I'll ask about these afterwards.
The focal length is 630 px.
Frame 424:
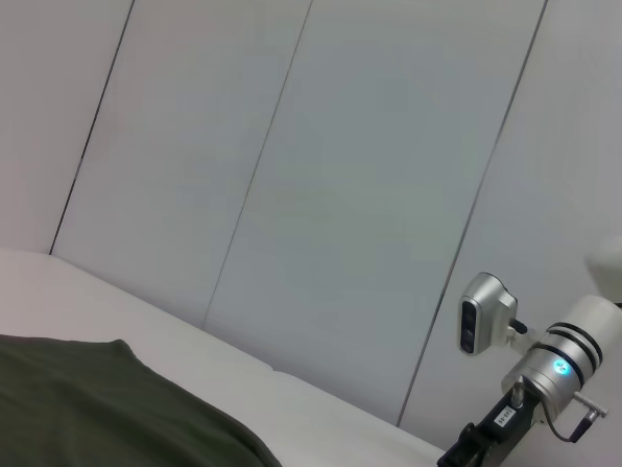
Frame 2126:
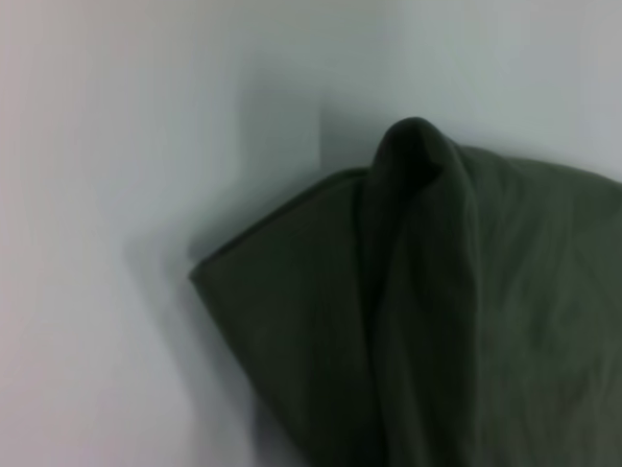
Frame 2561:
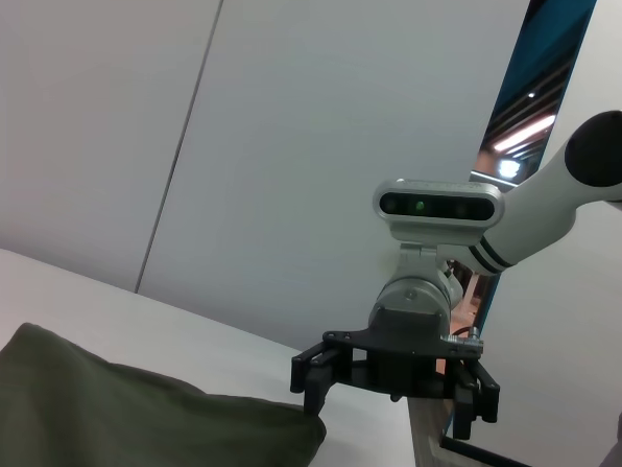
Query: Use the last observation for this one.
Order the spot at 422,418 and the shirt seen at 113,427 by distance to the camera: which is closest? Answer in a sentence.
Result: Looking at the spot at 422,418 and the shirt seen at 113,427, the camera sits closer to the shirt seen at 113,427.
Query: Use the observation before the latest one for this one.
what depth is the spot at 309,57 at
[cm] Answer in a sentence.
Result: The distance from the camera to the spot at 309,57 is 20.1 centimeters.
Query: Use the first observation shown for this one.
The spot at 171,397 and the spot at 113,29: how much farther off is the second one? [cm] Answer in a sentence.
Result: Behind the spot at 171,397, at a greater camera distance, sits the spot at 113,29, by 51.8 centimeters.
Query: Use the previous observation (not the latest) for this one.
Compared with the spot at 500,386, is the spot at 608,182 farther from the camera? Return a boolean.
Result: true
